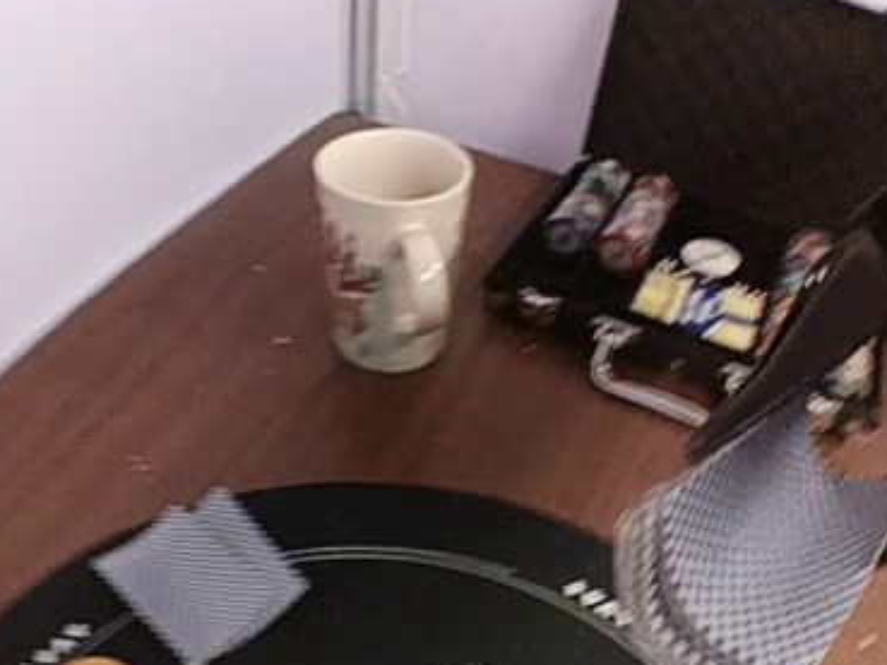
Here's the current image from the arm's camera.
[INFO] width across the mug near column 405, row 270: 8.2 centimeters.
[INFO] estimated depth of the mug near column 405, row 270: 46.4 centimeters.
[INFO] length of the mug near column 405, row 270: 15.7 centimeters.
